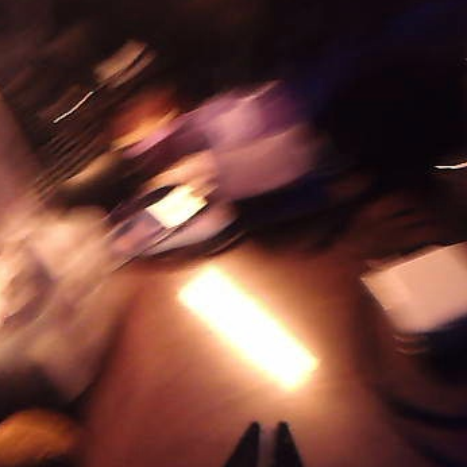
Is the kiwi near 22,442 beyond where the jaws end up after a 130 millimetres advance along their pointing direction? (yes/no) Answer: Yes
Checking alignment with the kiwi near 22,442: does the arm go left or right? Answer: Left
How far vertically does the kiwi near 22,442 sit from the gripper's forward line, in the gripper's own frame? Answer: 266 millimetres down
